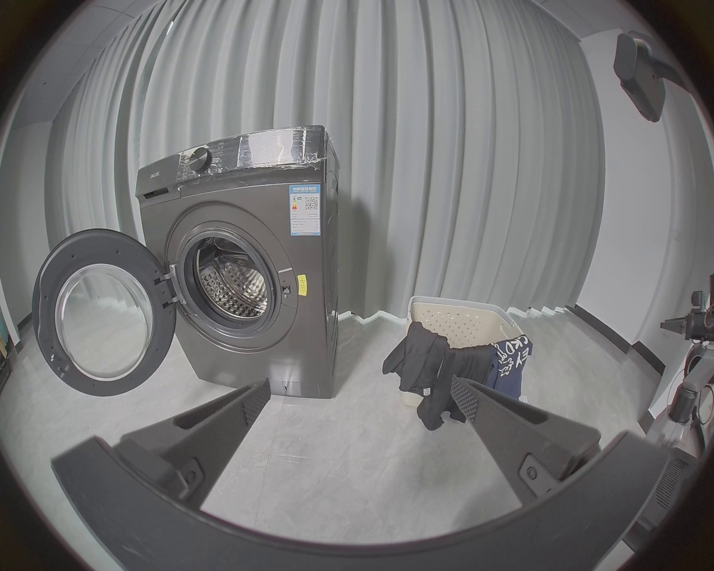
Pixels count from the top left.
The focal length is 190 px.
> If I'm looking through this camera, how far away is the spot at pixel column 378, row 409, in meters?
0.640
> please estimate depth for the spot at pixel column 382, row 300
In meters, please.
1.227
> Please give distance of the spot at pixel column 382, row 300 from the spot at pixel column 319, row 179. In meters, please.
0.946
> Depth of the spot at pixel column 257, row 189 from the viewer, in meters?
0.373
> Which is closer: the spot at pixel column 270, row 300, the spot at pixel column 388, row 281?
spot at pixel column 270, row 300
